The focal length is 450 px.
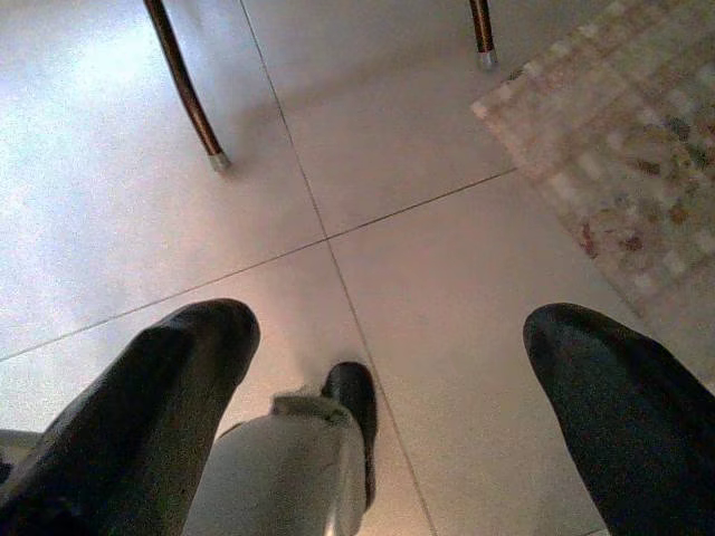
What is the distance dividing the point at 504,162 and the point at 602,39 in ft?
0.767

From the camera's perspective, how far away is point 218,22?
66.9cm

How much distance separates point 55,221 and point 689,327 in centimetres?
92.2

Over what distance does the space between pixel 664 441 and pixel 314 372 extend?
1.922 feet

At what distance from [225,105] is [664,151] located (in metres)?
0.634

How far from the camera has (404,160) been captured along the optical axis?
2.108ft

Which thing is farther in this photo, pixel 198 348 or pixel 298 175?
pixel 298 175

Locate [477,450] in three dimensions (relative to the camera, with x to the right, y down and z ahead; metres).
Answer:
(0.159, 0.249, 0.612)

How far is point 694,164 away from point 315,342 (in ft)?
1.928

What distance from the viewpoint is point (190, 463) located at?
0.070 metres

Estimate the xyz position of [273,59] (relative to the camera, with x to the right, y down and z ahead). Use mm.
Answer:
(-130, -307, 661)

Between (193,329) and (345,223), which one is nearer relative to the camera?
(193,329)

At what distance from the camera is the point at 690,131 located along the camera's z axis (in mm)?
634

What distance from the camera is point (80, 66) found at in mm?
682

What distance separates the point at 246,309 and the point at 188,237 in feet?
1.925

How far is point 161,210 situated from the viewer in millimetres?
653

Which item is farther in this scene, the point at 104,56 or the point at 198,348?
the point at 104,56

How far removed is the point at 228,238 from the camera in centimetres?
64.4

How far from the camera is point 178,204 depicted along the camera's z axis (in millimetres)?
652

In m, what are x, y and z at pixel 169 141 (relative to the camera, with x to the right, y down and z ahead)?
(-0.283, -0.187, 0.661)

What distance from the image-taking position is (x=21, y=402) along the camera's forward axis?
0.646m
